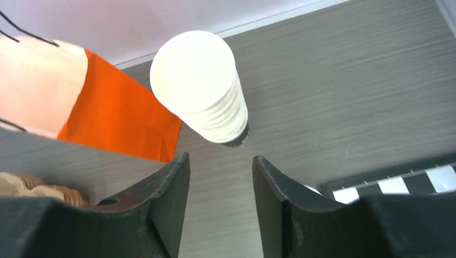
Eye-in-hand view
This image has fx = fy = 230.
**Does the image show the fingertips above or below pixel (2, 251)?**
Above

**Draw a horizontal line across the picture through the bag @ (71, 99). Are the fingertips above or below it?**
Below

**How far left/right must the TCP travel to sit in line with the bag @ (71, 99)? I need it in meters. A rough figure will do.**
Left 0.16 metres

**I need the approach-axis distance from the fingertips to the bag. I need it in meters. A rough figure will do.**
0.11 metres

